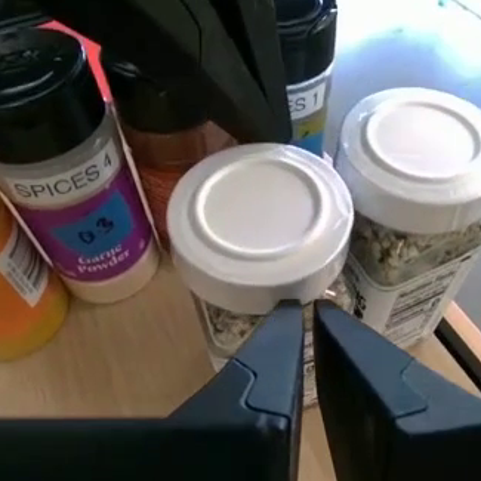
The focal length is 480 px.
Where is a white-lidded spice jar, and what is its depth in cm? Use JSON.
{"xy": [259, 213], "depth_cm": 11.1}
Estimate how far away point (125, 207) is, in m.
0.19
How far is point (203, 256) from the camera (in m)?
0.10
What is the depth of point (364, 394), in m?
0.07
